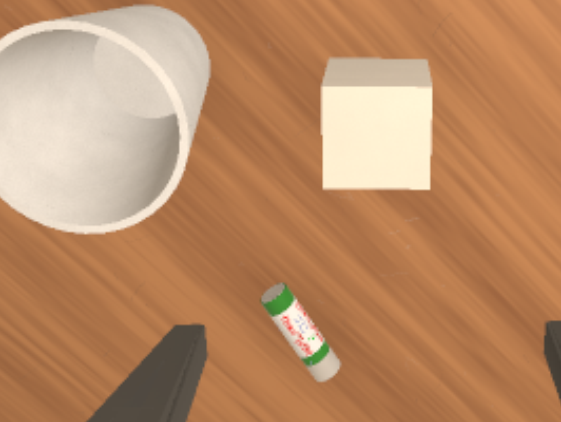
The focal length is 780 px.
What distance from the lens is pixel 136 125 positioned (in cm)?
34.4

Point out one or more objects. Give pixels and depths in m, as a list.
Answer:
- battery (300, 332): 0.378 m
- cube (376, 123): 0.298 m
- cup (87, 114): 0.333 m

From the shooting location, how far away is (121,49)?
13.33 inches

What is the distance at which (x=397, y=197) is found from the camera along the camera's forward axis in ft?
1.170

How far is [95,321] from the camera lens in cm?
40.5

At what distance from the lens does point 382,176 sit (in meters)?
0.307

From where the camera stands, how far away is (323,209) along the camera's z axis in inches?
14.33
